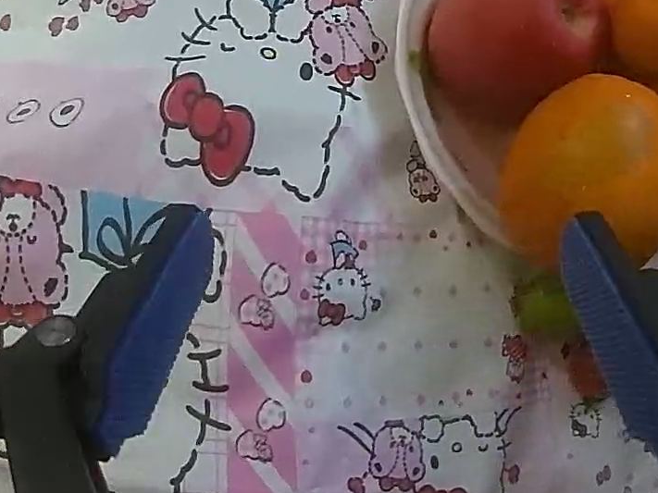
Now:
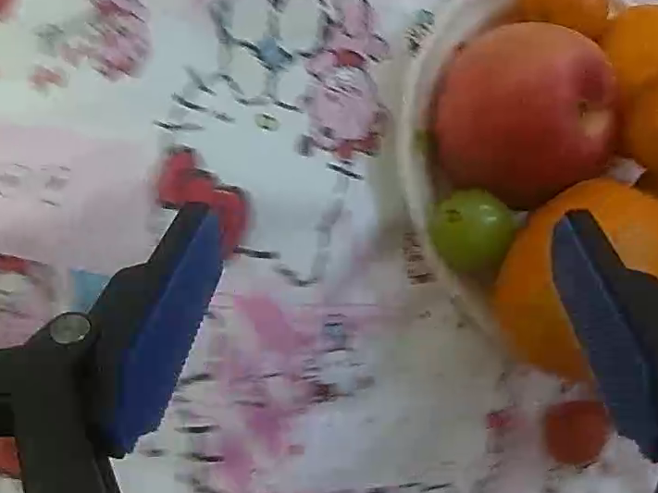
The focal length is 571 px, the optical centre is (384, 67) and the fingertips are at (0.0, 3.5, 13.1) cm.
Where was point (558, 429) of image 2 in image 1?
[584, 357]
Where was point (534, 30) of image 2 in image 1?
out of view
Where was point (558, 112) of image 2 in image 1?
[544, 16]
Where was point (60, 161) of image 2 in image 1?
[73, 92]
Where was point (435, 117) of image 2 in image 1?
[427, 37]
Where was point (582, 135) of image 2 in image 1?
[570, 35]
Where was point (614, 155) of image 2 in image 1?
[605, 56]
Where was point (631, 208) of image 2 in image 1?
[626, 98]
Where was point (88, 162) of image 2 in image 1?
[99, 91]
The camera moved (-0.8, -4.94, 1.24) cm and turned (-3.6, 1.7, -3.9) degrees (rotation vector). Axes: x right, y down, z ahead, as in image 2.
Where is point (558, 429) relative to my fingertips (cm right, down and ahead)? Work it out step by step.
In image 1: (584, 357)
Lens distortion: too large to triangulate
Estimated depth ≈ 21.8 cm
Right of the camera ≈ 8.1 cm
Down from the camera ≈ 16.9 cm
From the fingertips = (right, down, depth) − fingertips = (8.1, 16.9, 21.8) − (0.0, 3.5, 13.1) = (8.1, 13.4, 8.7) cm
Between the fingers? no
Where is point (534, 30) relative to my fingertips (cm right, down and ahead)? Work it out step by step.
In image 1: out of view, so can't triangulate
Estimated depth ≈ 23.0 cm
Right of the camera ≈ 6.2 cm
Down from the camera ≈ -1.5 cm
From the fingertips = (right, down, depth) − fingertips = (6.2, -1.5, 23.0) − (0.0, 3.5, 13.1) = (6.2, -5.0, 9.9) cm
Between the fingers? no
